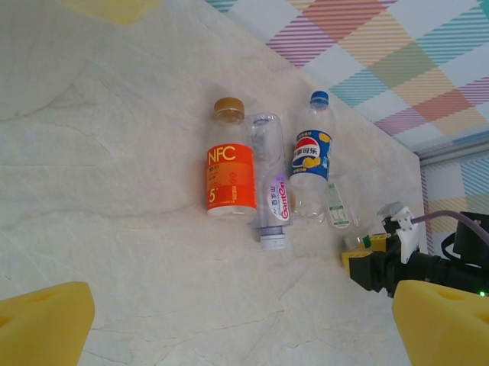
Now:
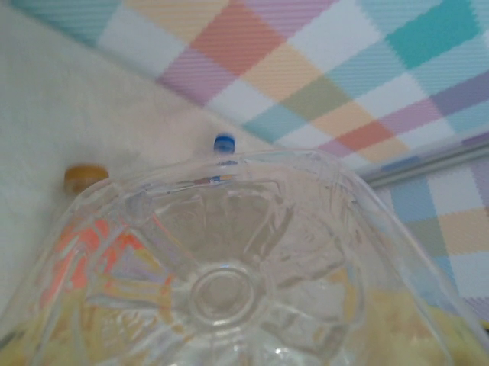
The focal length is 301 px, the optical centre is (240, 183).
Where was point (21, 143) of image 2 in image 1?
[185, 81]
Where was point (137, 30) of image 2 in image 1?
out of view
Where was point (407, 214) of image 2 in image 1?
[476, 187]
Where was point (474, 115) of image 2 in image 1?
out of view
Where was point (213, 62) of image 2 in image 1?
[318, 28]
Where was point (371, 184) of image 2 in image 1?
[440, 158]
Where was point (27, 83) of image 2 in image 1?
[188, 39]
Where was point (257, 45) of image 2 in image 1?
[359, 14]
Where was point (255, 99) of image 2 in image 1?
[346, 64]
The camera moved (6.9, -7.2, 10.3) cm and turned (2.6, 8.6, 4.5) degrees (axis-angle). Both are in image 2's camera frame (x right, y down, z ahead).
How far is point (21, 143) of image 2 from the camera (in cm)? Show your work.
Match in image 1: (185, 81)
Lens distortion: small
Without the rotation = (185, 81) rotated by (-2.6, -8.6, -4.5) degrees = (130, 99)
Parallax in x = 130 - 21 = 109 px
Pixels from centre = 130 - 240 = -110 px
Depth = (focal length × move right - pixels from centre × move ahead) / parallax = (301 × 6.9 - (-110) × 10.3) / 109 = (2076.9 - (-1133)) / 109 = 3209.9 / 109 = 29.4 cm
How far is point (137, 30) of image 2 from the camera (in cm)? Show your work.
Match in image 1: out of view, so can't triangulate
Depth by eye ≈ 35.4 cm
